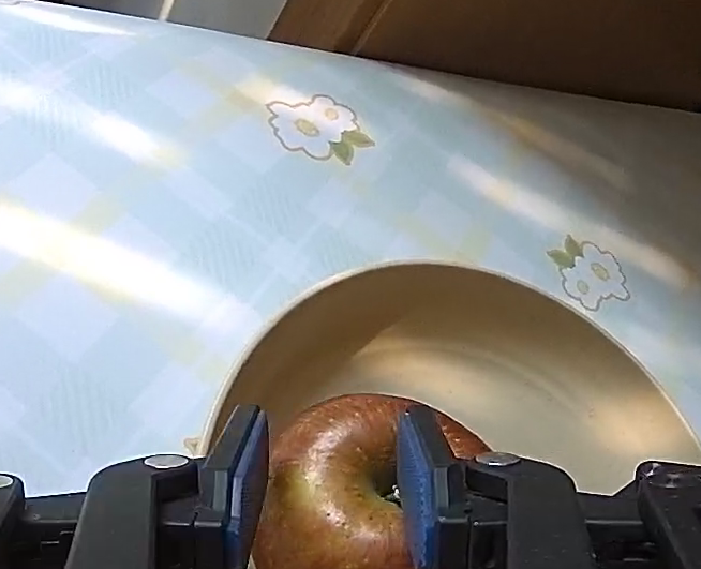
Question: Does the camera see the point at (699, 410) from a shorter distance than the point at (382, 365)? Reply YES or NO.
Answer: NO.

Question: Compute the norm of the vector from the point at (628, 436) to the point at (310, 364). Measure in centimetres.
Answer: roughly 12.7 cm

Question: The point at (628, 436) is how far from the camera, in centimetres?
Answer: About 27.8 cm.

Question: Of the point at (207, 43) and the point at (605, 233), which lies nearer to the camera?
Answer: The point at (207, 43) is nearer the lens.

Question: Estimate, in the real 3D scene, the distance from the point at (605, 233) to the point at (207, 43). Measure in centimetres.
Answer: About 20.3 cm.

